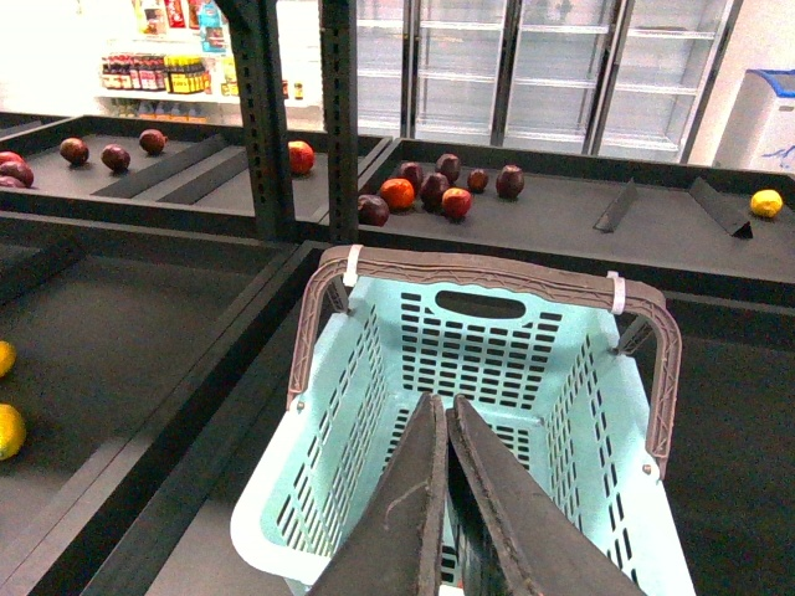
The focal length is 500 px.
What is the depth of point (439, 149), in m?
1.579
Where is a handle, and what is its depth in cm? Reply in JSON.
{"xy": [401, 266], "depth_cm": 38.8}
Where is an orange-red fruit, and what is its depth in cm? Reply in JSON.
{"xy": [395, 191], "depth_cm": 124.5}
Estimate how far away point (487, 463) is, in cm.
7.6
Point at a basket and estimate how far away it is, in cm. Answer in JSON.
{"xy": [481, 328], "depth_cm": 60.3}
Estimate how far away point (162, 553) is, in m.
0.474
